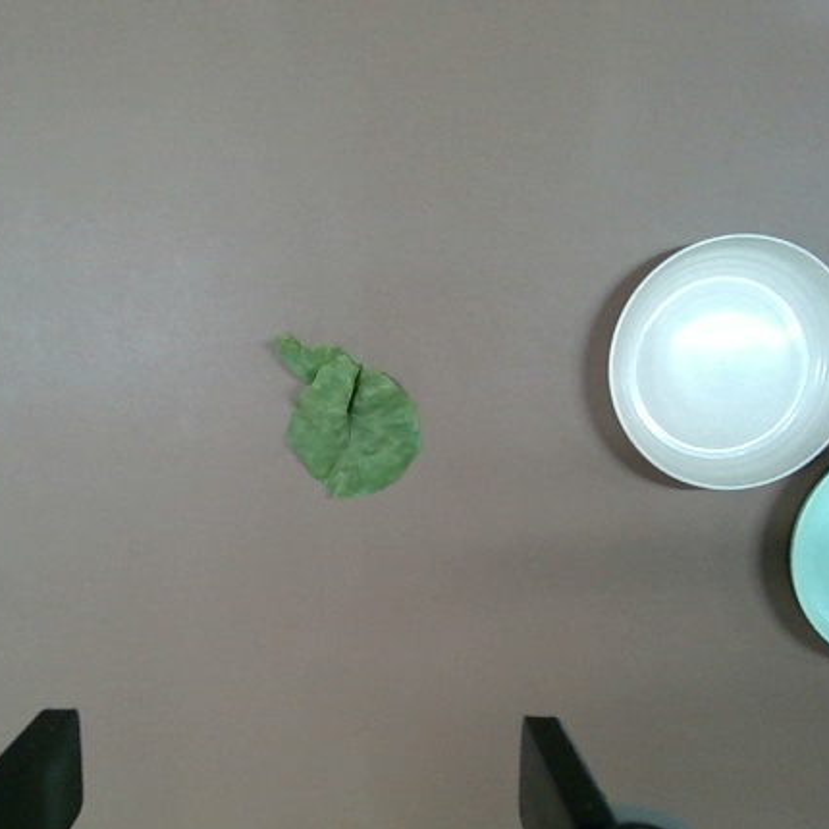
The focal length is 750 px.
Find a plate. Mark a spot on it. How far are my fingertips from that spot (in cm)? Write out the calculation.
Where the fingertips would meet: pixel (302, 753), depth ≈ 16.4 cm
Plate: pixel (735, 355), depth ≈ 59.6 cm
Ahead = object depth − fingertip depth = 59.6 − 16.4 = 43.2 cm
Right of the fingertips ≈ 32.0 cm
Down from the fingertips ≈ -15.5 cm
Total distance = √(ahead² + right² + down²) = √(43.2² + 32.0² + (-15.5)²) = 56.0 cm
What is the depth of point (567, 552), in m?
0.626
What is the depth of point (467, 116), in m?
0.582
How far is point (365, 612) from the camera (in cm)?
63.4
